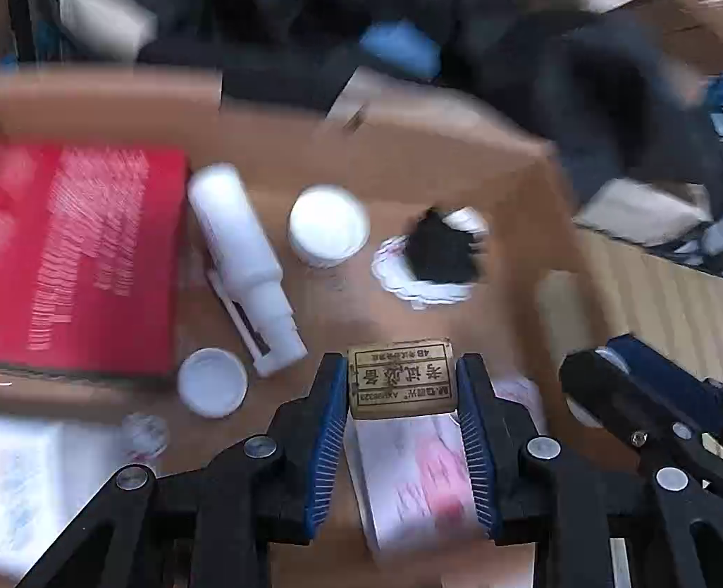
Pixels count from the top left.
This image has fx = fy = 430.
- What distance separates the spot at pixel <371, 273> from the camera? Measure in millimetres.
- about 235 mm
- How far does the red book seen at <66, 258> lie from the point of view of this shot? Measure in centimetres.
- about 14.5 cm
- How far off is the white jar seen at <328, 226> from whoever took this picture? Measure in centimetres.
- about 21.6 cm
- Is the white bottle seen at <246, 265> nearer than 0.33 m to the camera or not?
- yes
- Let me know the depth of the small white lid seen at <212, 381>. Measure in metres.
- about 0.175 m
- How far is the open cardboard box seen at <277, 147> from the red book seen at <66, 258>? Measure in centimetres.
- about 11.4 cm
